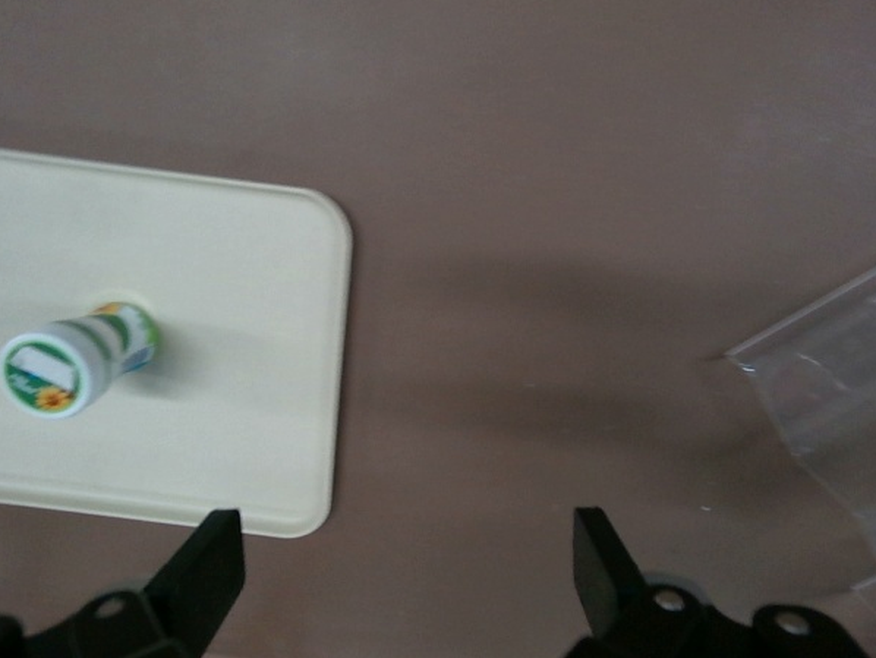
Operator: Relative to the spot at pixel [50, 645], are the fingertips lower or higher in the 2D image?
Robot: higher
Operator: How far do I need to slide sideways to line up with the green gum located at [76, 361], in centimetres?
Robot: 20.6 centimetres left
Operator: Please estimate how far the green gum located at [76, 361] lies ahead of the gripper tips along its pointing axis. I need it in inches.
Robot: 6.7 inches
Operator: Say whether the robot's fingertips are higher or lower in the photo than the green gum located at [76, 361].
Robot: lower
